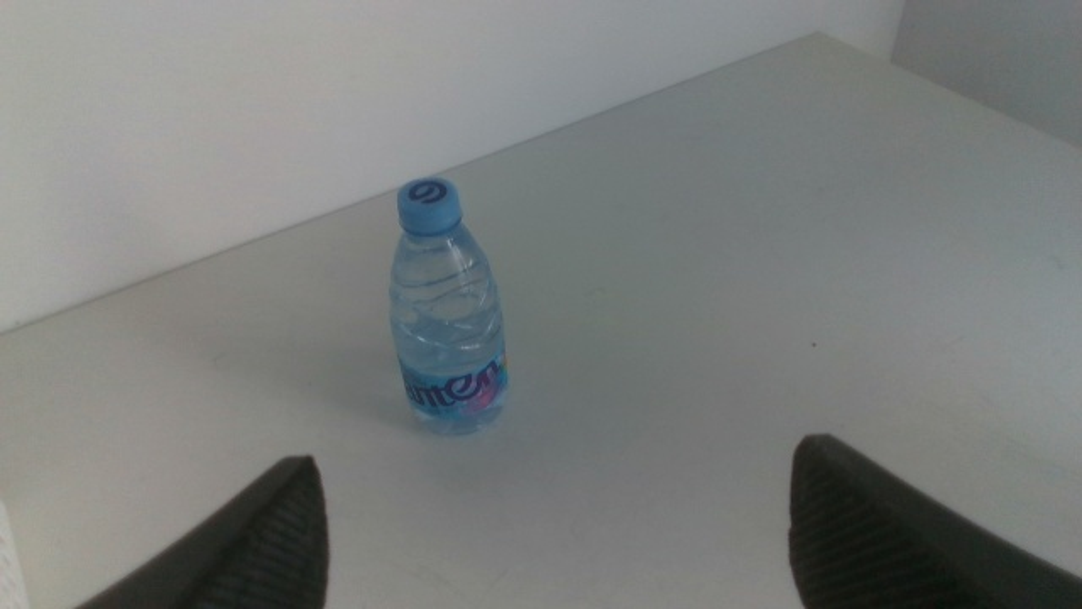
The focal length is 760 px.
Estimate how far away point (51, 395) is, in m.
0.522
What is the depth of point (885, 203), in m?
0.616
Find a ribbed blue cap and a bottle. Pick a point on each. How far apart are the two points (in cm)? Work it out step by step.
Ribbed blue cap: pixel (430, 210), depth ≈ 38.3 cm
Bottle: pixel (445, 296), depth ≈ 40.8 cm
Gap in the image plane ≈ 4.3 cm
Depth gap = 40.8 - 38.3 = 2.5 cm
Distance = √(gap in the image plane² + depth gap²) = √(4.3² + 2.5²) = 5.0 cm
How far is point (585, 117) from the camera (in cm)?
75.1
